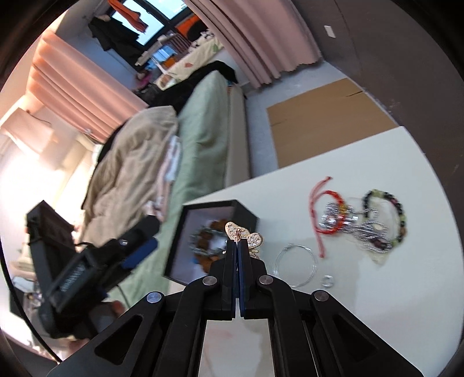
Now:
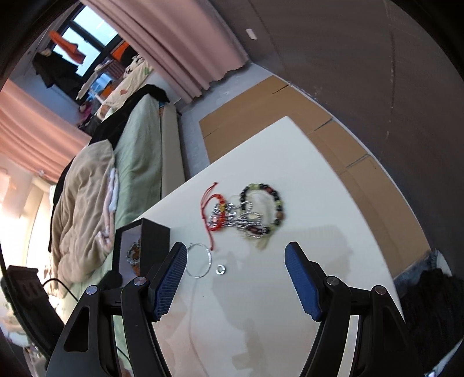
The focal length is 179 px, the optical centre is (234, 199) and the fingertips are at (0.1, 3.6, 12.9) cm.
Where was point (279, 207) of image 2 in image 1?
[403, 222]
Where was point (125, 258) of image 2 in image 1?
[187, 243]
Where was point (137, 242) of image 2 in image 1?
[209, 227]
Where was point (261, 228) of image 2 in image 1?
[386, 243]
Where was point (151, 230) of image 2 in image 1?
[240, 217]
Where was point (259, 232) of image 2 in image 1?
[382, 246]
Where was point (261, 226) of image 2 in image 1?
[386, 241]
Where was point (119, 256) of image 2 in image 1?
[179, 239]
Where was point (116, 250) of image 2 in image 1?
[178, 231]
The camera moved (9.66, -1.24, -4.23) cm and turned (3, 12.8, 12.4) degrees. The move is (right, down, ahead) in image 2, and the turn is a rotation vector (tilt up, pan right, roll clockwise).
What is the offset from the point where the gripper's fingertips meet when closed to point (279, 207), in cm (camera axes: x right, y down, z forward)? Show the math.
In image 1: (403, 222)
Lens distortion: too large to triangulate
Depth ≈ 20.2 cm
Right of the camera = (x − centre x) × depth ÷ focal length = (279 − 234) × 20.2 ÷ 179 = 5.1 cm
Down from the camera = (y − centre y) × depth ÷ focal length = (207 − 199) × 20.2 ÷ 179 = 0.9 cm
From the fingertips = (right, down, depth) − fingertips = (5.1, 0.9, 20.2) − (0.1, 3.6, 12.9) = (5.0, -2.7, 7.3) cm
Between the fingers? no
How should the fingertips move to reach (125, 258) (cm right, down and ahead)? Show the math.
In image 1: (187, 243)
Lens distortion: too large to triangulate
Depth ≈ 28.0 cm
Right of the camera ≈ -20.8 cm
Down from the camera ≈ 11.2 cm
From the fingertips = (right, down, depth) − fingertips = (-20.8, 11.2, 28.0) − (0.1, 3.6, 12.9) = (-20.9, 7.6, 15.1) cm
Between the fingers? no
